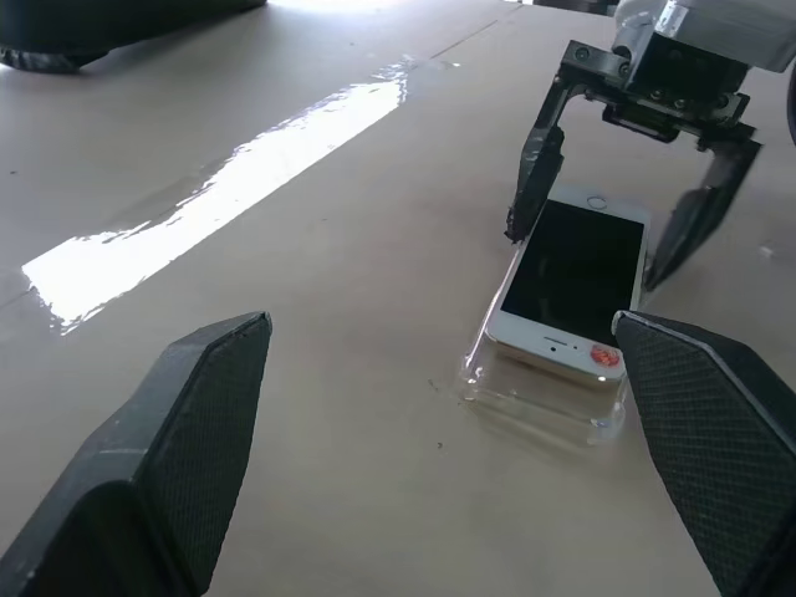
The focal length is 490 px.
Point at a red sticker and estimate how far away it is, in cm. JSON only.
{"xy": [603, 355], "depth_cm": 18.7}
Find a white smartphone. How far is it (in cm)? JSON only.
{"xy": [576, 273], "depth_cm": 21.9}
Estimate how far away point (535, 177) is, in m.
0.227
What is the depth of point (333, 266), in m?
0.243
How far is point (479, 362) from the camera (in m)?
0.200
